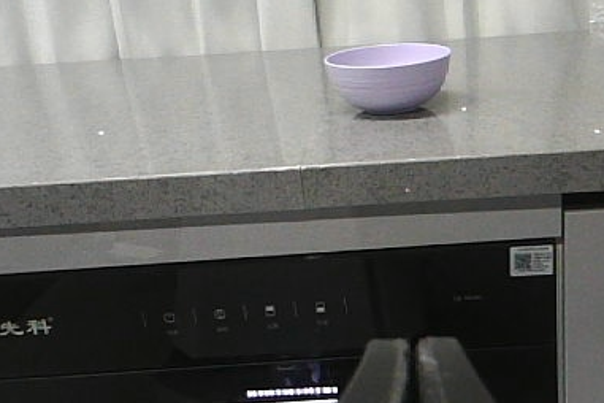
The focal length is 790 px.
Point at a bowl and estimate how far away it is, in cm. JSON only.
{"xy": [392, 78], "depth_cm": 77.5}
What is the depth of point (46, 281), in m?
0.735
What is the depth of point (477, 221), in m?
0.712
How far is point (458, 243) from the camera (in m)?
0.721
